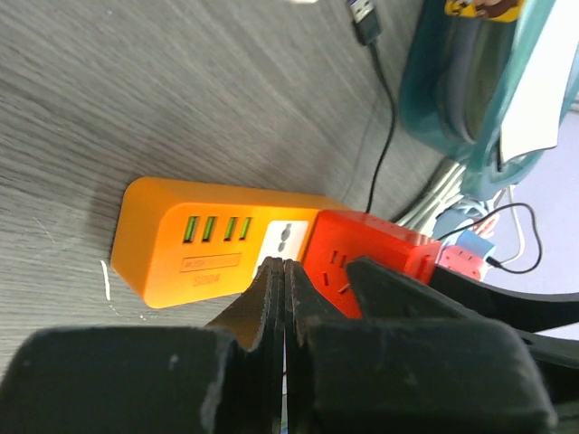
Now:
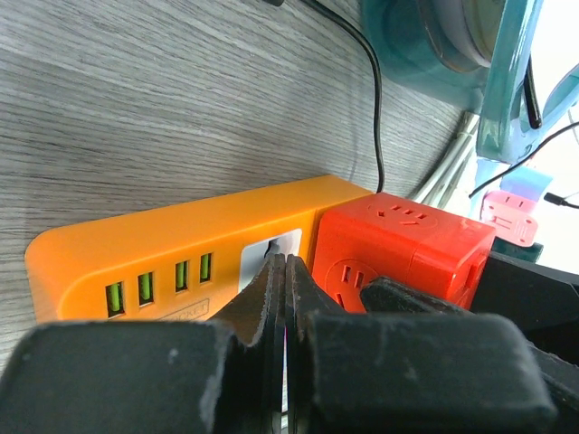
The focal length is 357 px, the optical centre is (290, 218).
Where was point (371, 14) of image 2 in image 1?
[407, 89]
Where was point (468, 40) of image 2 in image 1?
[461, 120]
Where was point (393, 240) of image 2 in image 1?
moved
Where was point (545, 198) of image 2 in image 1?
[487, 260]
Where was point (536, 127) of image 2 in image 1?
[498, 172]
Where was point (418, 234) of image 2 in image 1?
moved
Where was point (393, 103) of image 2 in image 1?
[401, 153]
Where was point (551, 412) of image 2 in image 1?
on the gripper
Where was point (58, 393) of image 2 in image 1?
on the gripper
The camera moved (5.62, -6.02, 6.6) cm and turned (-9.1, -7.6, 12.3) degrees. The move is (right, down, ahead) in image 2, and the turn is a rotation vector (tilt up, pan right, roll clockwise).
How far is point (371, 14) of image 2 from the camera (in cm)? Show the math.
Same point in image 1: (407, 89)
Lens distortion: small
With the camera's turn undone = (407, 89) rotated by (9.1, 7.6, -12.3) degrees = (433, -20)
Shift in x = 433 - 371 = 62 px
Pixels from centre = 433 - 290 = 143 px
Depth = (focal length · move right - pixels from centre · move ahead) / shift = (357 · 5.62 - 143 · 6.6) / 62 = (2006.34 - 943.8) / 62 = 1062.54 / 62 = 17.1 cm
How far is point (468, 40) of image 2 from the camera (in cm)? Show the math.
Same point in image 1: (461, 120)
Lens distortion: small
With the camera's turn undone = (461, 120) rotated by (9.1, 7.6, -12.3) degrees = (502, 0)
Shift in y = 0 - 40 = -40 px
Pixels from centre = 0 - 218 = -218 px
Depth = (focal length · move down - pixels from centre · move ahead) / shift = (357 · (-6.02) - (-218) · 6.6) / (-40) = (-2149.14 - (-1438.8)) / (-40) = -710.34 / (-40) = 17.8 cm
